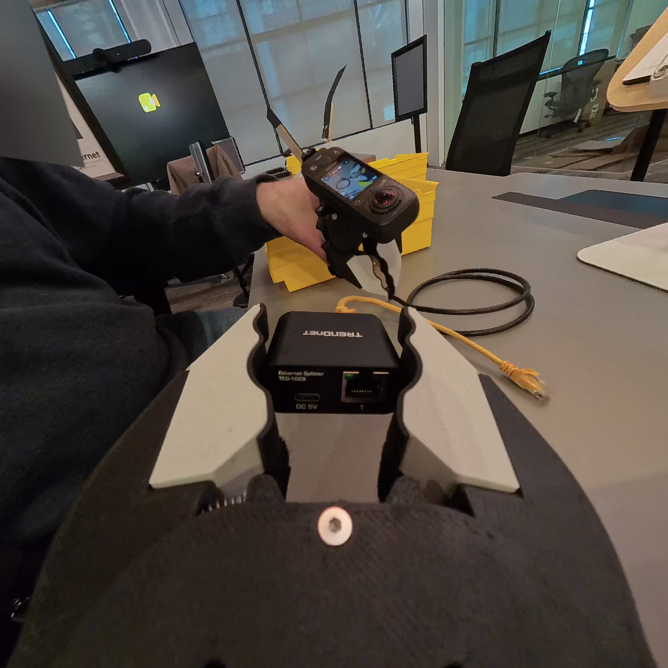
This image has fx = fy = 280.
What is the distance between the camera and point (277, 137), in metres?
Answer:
4.411
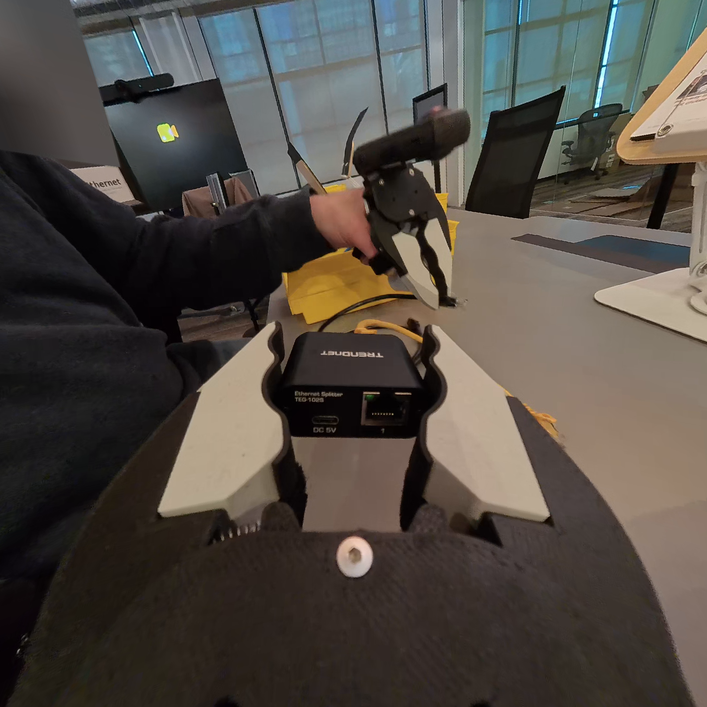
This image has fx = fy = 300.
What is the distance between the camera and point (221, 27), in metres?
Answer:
3.720
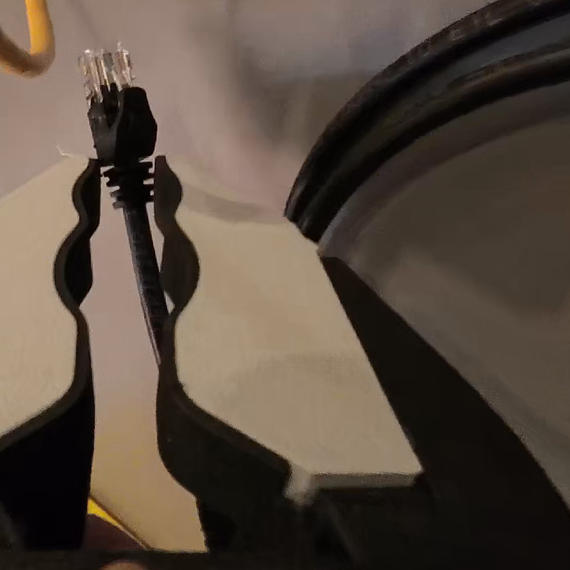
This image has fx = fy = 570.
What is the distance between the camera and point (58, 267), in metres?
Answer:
0.085
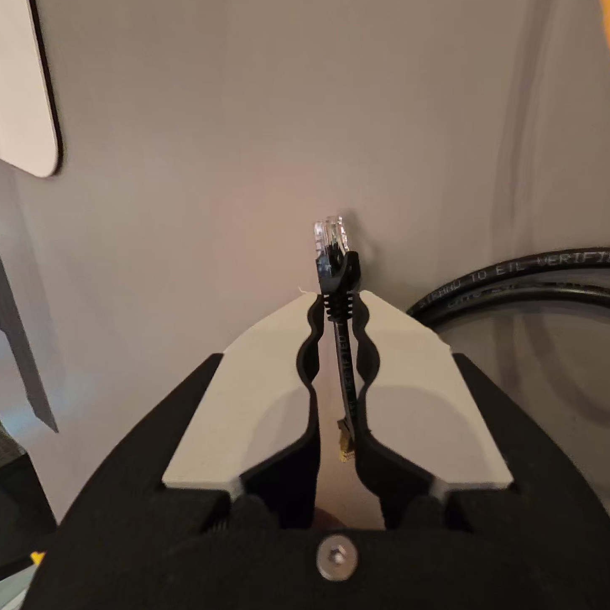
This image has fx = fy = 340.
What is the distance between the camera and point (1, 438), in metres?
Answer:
3.832
